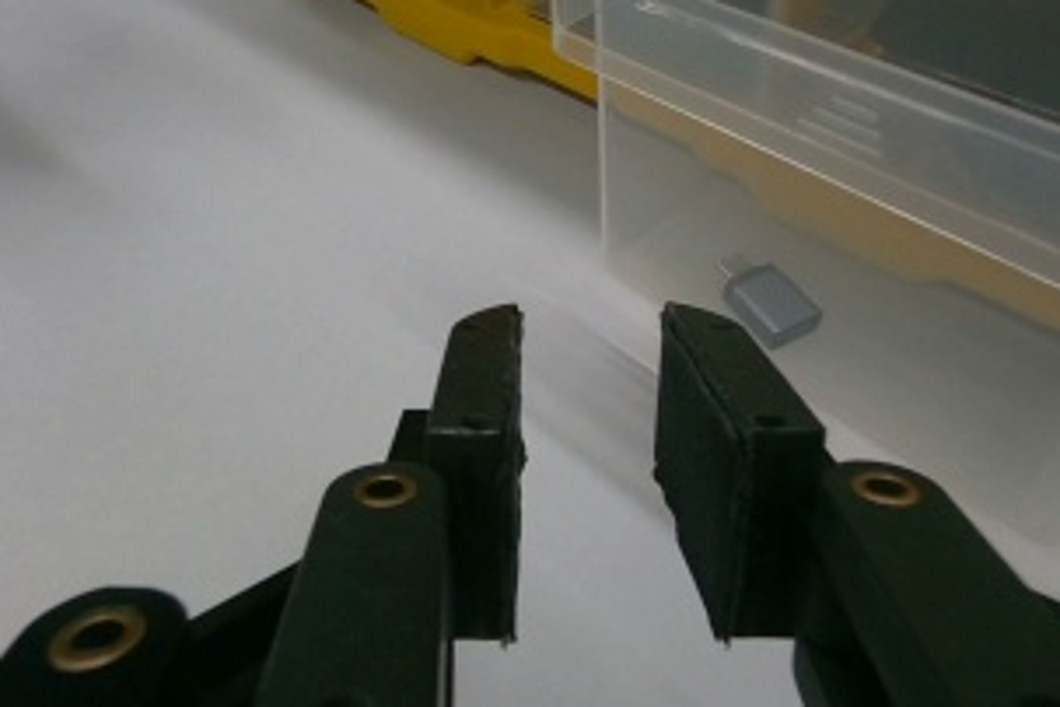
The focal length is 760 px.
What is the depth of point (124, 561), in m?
0.175
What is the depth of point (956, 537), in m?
0.064
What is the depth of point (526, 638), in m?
0.157
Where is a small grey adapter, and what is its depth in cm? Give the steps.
Position in the image: (774, 302)
Opposite edges: (726, 261), (800, 335)
Size in the image = sqrt((800 - 726)**2 + (335 - 261)**2) = 105 px
Physical size ~ 2.3 cm
Distance from the camera = focal length * physical size / size in the image = 760 * 2.3 / 105 = 16.6 cm
